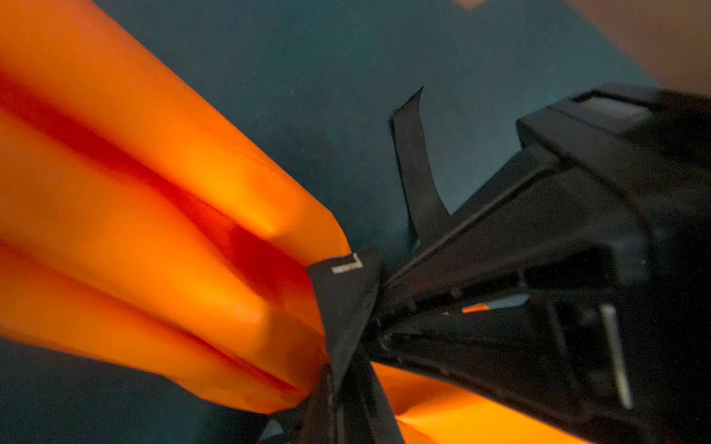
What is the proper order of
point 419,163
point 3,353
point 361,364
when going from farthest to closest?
point 419,163
point 3,353
point 361,364

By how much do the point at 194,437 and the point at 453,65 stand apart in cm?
29.5

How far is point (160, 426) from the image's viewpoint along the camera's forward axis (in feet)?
0.429

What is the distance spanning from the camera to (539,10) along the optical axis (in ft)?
0.946

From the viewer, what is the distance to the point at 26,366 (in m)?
0.120

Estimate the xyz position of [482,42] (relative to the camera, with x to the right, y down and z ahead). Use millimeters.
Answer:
(111, -148, 257)

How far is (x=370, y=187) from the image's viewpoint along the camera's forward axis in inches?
7.61

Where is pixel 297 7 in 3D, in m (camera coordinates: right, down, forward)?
(-0.045, -0.152, 0.210)

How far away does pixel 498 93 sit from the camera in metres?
0.248

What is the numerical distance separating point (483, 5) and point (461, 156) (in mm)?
152

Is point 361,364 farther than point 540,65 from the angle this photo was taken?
No

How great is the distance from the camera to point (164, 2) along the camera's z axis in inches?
7.12

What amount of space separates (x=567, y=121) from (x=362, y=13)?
0.651ft

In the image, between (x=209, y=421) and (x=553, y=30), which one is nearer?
(x=209, y=421)

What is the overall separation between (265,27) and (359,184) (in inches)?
5.00

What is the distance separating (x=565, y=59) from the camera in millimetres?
281

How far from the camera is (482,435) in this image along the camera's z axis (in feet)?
0.544

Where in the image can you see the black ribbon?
[346,293]
